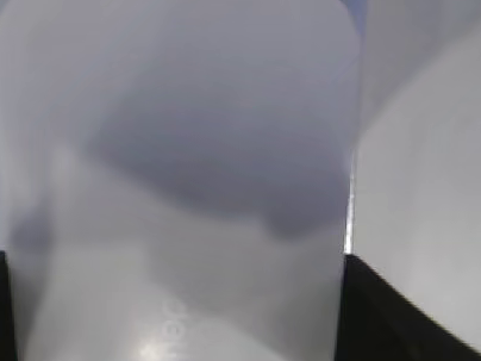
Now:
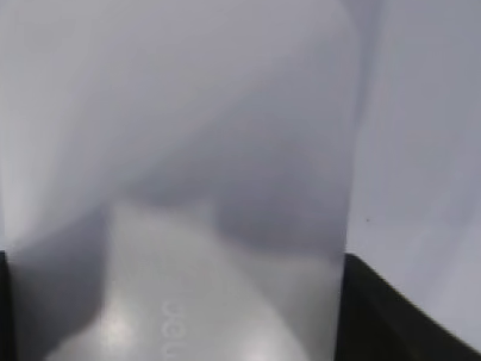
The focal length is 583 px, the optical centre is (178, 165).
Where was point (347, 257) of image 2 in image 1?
on the gripper
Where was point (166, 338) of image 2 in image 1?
moved
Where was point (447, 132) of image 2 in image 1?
out of view
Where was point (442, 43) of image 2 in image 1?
out of view
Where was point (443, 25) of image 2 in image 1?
out of view
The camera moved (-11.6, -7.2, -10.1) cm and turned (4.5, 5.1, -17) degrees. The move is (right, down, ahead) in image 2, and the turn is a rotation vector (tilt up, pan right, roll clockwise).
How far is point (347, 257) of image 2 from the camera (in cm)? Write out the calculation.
Match in image 1: it moves with the camera, so can't triangulate
Depth by eye ≈ 11.1 cm
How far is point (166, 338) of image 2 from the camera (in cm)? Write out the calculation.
Match in image 1: it moved, so can't triangulate
Depth by eye ≈ 11.1 cm
